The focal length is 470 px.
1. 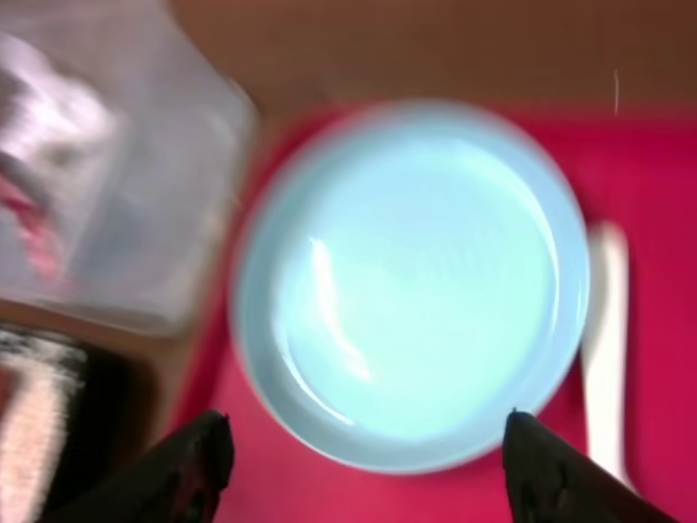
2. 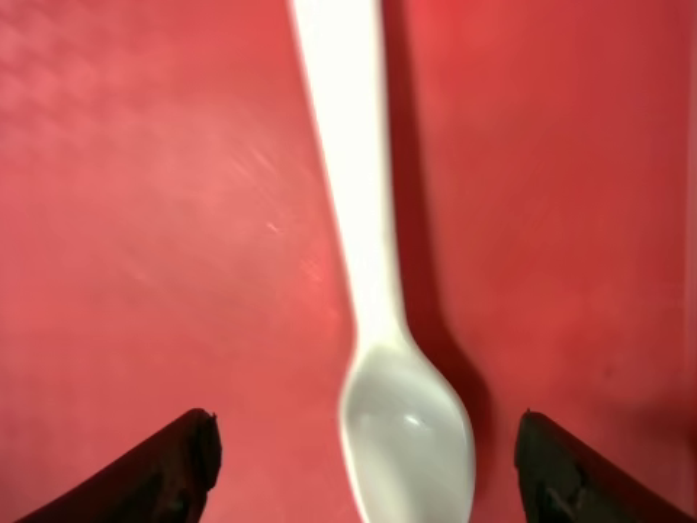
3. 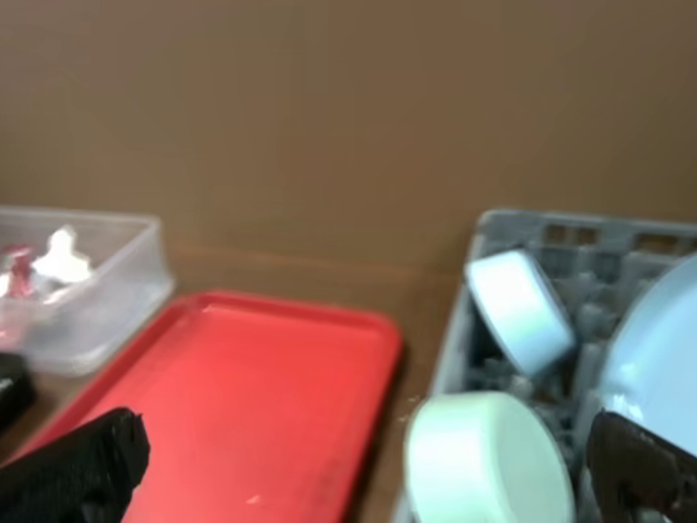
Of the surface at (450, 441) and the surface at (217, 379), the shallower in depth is the surface at (450, 441).
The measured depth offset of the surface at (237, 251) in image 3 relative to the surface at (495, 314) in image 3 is 350 mm.
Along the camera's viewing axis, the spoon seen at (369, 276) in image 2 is 113 mm out.
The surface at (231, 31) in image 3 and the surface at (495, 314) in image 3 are 439 mm apart.
